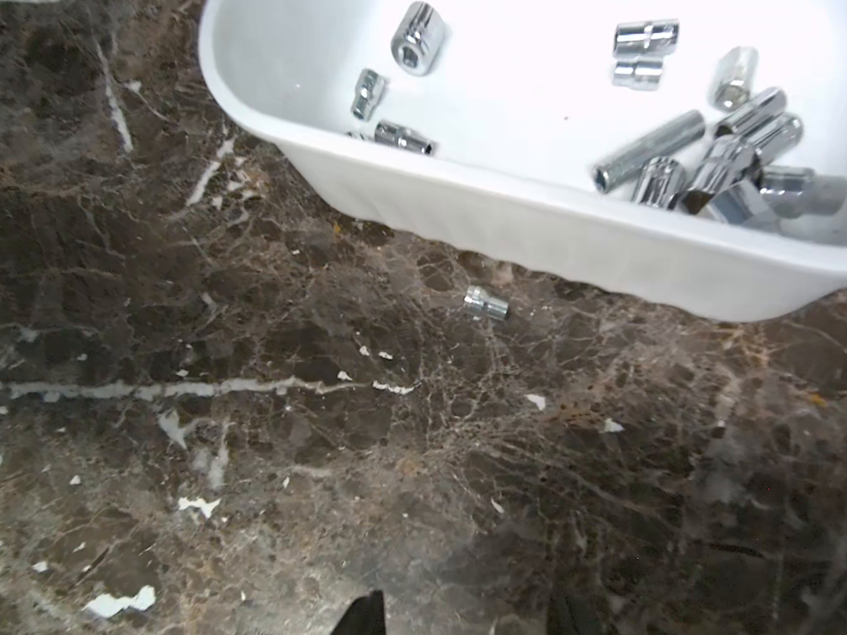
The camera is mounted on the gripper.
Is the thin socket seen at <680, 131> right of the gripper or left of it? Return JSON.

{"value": "right"}

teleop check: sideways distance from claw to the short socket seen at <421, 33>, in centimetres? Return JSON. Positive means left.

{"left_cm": 2.0}

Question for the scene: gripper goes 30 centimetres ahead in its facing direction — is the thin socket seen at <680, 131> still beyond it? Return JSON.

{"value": false}

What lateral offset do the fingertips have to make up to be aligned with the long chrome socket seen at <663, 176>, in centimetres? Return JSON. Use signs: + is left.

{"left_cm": -7.8}

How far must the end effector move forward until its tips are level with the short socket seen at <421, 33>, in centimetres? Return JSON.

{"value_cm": 18.3}

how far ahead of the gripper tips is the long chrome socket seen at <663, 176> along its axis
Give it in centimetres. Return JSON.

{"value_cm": 12.0}

